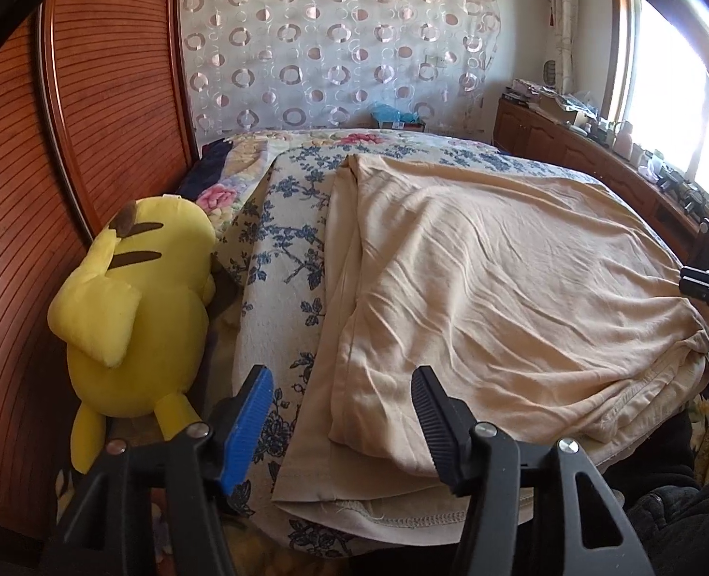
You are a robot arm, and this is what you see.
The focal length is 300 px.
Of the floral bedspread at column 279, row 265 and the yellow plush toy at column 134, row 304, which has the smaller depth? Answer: The floral bedspread.
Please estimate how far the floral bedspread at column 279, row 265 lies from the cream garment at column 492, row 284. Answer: Straight line: 15.8 centimetres.
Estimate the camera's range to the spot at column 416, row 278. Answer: It's about 18.2 centimetres away.
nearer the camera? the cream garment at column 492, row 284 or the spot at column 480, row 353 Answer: Going with the spot at column 480, row 353.
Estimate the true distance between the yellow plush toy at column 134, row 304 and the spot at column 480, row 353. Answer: My estimate is 34.6 centimetres.
